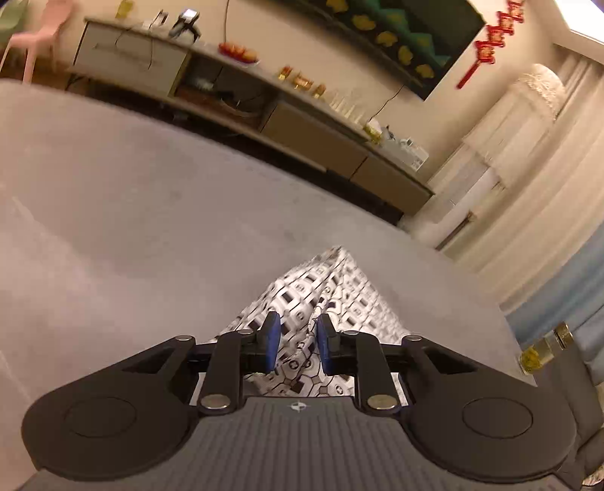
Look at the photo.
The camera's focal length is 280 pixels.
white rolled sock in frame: no
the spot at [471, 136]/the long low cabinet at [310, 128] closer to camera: the long low cabinet at [310, 128]
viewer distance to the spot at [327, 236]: 37 cm
